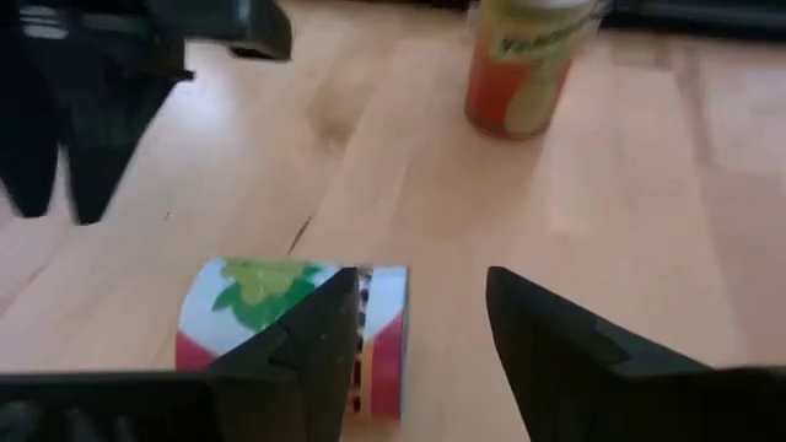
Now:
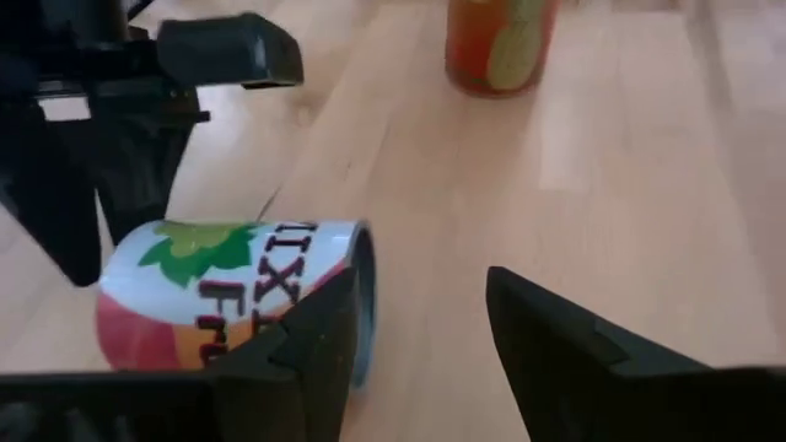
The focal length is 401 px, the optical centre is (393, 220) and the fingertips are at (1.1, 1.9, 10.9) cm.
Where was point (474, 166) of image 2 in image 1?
[490, 206]
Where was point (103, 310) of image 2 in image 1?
[182, 349]
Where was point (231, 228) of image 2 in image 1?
[292, 275]
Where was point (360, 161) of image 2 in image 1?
[385, 197]
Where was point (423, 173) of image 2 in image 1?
[444, 212]
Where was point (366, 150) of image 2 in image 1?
[391, 186]
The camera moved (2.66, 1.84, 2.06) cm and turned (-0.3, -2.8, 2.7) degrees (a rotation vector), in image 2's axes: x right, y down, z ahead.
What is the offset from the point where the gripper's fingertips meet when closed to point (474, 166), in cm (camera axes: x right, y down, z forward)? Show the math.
In image 1: (490, 206)
Lens distortion: small
Corrected for the turn = (490, 206) rotated by (0.3, 2.8, -2.7) degrees = (510, 199)
Parallax in x = 510 − 474 = 36 px
Pixels from centre = 510 − 393 = 117 px
Depth = (focal length × move right − pixels from centre × move ahead) ÷ parallax = (401 × 2.66 − 117 × 2.06) ÷ 36 = (1066.66 − 241.02) ÷ 36 = 825.64 ÷ 36 = 22.9 cm
Right of the camera = (x − centre x) × depth ÷ focal length = (474 − 393) × 22.9 ÷ 401 = 4.6 cm
Down from the camera = (y − centre y) × depth ÷ focal length = (166 − 220) × 22.9 ÷ 401 = -3.1 cm
Offset = (right, down, depth) − fingertips = (4.6, -3.1, 22.9) − (1.1, 1.9, 10.9) = (3.5, -5.0, 12.0) cm
Would the fingertips close on that exact spot? no
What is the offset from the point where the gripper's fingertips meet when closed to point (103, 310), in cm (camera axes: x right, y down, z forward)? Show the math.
In image 1: (182, 349)
Lens distortion: small
Corrected for the turn = (182, 349) rotated by (0.3, 2.8, -2.7) degrees = (213, 353)
Parallax in x = 213 − 103 = 110 px
Pixels from centre = 213 − 393 = -180 px
Depth = (focal length × move right − pixels from centre × move ahead) ÷ parallax = (401 × 2.66 − (-180) × 2.06) ÷ 110 = (1066.66 − (-370.8)) ÷ 110 = 1437.46 ÷ 110 = 13.1 cm
Right of the camera = (x − centre x) × depth ÷ focal length = (103 − 393) × 13.1 ÷ 401 = -9.5 cm
Down from the camera = (y − centre y) × depth ÷ focal length = (310 − 220) × 13.1 ÷ 401 = 2.9 cm
Offset = (right, down, depth) − fingertips = (-9.5, 2.9, 13.1) − (1.1, 1.9, 10.9) = (-10.6, 1.0, 2.2) cm
Would the fingertips close on that exact spot? no
